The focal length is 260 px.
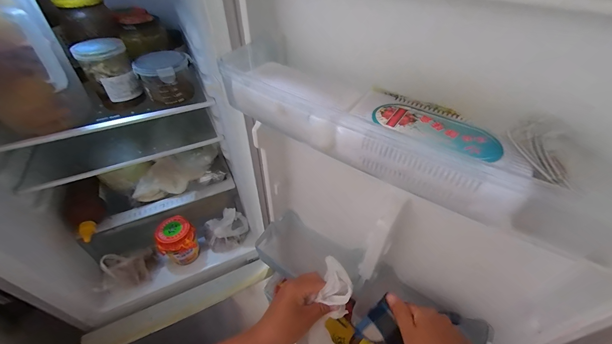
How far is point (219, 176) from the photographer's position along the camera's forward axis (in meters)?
0.781

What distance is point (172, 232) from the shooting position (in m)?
0.684

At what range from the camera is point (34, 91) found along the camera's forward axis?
43.2 centimetres

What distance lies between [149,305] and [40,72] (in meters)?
0.605

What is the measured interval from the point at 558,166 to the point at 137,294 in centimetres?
87.3

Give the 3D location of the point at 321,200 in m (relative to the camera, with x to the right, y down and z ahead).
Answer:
(0.029, 0.054, 0.494)

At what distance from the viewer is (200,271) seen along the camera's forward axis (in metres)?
0.758

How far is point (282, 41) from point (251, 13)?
4.2 centimetres

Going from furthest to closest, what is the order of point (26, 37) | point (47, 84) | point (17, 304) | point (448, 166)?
point (17, 304)
point (47, 84)
point (26, 37)
point (448, 166)

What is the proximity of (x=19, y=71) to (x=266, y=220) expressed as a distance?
465 mm

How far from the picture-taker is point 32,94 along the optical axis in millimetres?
432

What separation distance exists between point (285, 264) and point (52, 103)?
500 millimetres

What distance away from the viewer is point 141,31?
52.5cm

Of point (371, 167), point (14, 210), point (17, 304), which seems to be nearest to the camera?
point (371, 167)

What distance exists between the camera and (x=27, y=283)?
549mm

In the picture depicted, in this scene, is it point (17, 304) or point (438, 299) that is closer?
point (438, 299)

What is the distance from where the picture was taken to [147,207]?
2.337ft

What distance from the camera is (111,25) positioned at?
543mm

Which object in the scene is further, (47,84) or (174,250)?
(174,250)

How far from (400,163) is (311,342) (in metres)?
0.336

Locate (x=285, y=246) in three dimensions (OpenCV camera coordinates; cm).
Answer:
(-3.9, 14.6, 51.1)

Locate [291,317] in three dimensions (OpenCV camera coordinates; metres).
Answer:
(-0.020, 0.204, 0.368)

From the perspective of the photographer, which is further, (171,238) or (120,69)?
(171,238)
